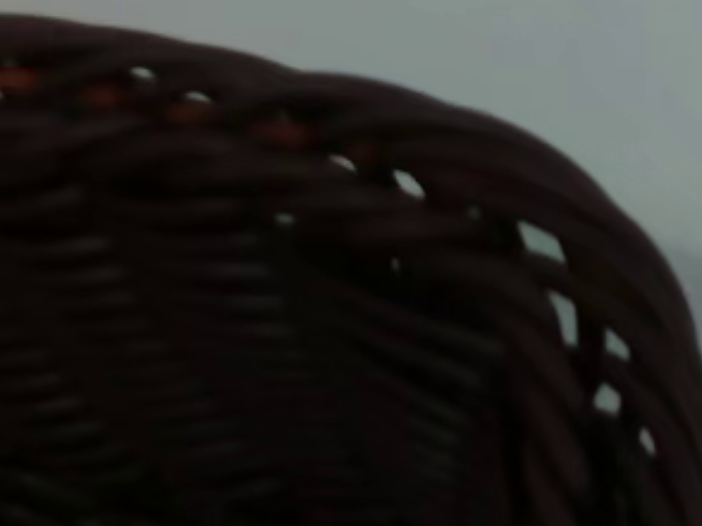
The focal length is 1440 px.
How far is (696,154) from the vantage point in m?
0.298

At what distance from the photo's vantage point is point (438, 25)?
1.048 ft

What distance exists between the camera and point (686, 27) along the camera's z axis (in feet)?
1.012

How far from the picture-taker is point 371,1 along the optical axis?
1.065ft

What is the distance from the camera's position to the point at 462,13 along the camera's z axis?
31.9 cm

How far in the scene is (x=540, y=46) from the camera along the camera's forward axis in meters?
0.313
